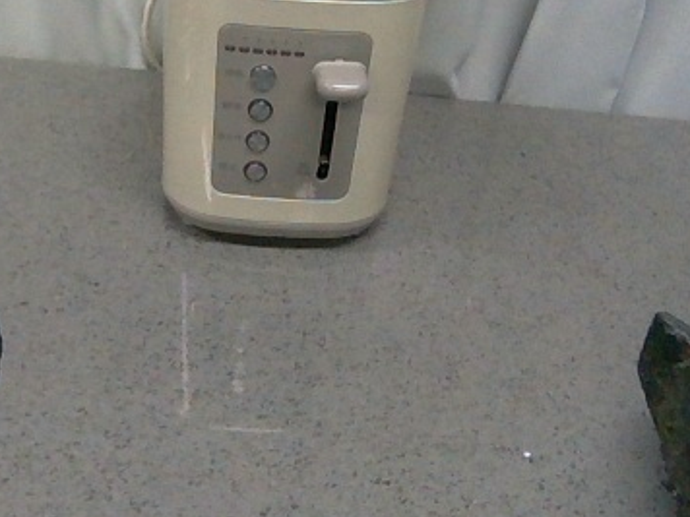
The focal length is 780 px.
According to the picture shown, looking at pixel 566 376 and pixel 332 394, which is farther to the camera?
pixel 566 376

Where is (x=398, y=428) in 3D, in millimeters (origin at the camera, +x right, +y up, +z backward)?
(26, -86, -407)

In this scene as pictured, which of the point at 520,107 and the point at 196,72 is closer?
the point at 196,72

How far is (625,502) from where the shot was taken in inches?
15.51

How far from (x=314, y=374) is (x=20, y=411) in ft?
0.506

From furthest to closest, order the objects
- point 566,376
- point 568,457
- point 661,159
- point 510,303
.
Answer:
point 661,159
point 510,303
point 566,376
point 568,457

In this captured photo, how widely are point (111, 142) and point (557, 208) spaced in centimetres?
34.5

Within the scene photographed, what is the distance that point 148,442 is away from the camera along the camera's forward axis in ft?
1.227

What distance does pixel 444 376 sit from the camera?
44.1 cm

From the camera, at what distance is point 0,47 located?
0.678 meters

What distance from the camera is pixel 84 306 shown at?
0.441m

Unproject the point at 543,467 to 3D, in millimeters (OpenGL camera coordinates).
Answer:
(95, -101, -402)

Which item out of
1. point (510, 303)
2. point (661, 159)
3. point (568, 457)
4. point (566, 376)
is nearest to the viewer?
point (568, 457)

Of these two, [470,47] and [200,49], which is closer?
[200,49]

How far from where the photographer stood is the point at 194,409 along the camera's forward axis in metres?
0.395

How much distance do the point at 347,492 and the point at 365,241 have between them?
0.201m

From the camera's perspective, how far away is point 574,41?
0.685 metres

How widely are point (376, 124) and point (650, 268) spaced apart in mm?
226

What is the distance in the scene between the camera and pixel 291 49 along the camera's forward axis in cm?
41.5

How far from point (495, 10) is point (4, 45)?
17.59 inches

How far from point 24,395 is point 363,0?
0.272m

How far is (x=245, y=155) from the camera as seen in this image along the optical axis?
45.4cm

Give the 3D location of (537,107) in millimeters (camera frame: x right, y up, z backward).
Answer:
(178, 142, -740)
